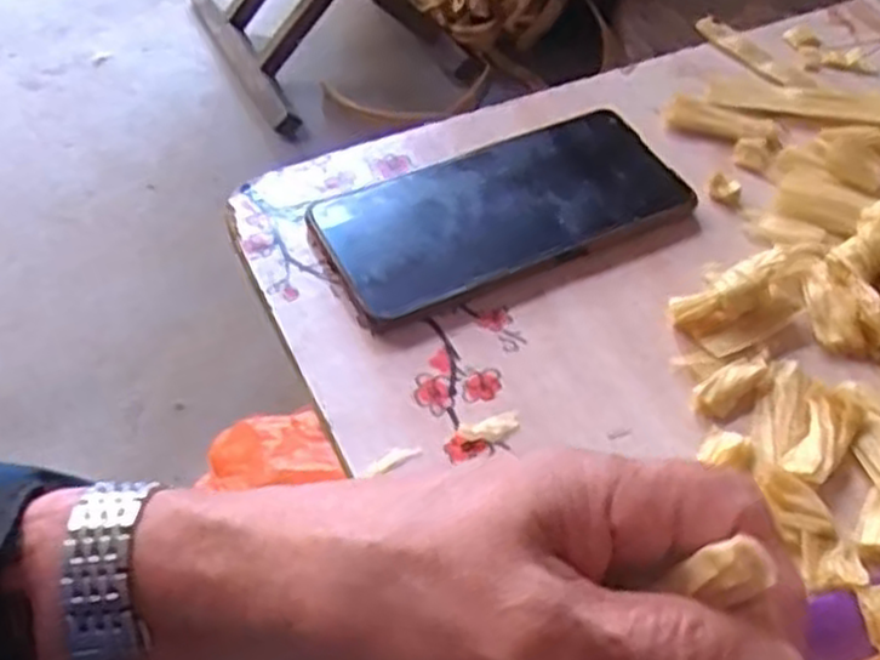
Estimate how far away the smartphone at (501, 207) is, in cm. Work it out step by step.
Opposite edges: (336, 273), (659, 157)
Real span parallel to the image plane ≈ 15.6 cm
Span in pixels = √((659 - 336)² + (273 - 157)²) = 343 px
Focal length ≈ 930 px
Depth = focal length × real span / span in pixels = 930 × 15.6 / 343 = 42.3 cm
